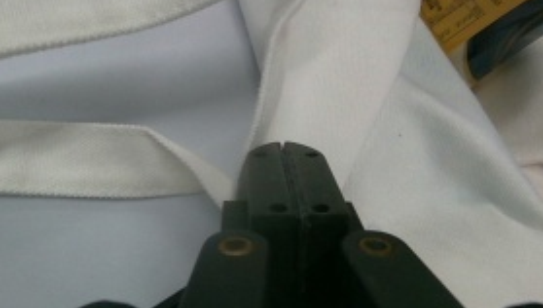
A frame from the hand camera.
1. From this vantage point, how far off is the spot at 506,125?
7.3 in
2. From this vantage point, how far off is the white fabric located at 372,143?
5.7 in
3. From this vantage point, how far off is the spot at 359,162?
5.4 in
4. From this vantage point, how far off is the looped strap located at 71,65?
5.7 in
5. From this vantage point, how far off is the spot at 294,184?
3.6 in
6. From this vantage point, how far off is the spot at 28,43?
3.9 in
